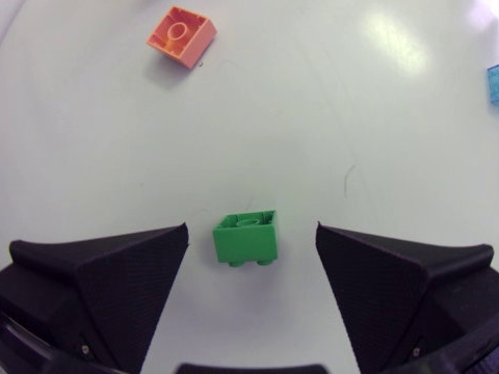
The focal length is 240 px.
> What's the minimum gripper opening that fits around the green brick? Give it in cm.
3.1 centimetres
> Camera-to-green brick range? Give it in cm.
11.4 centimetres
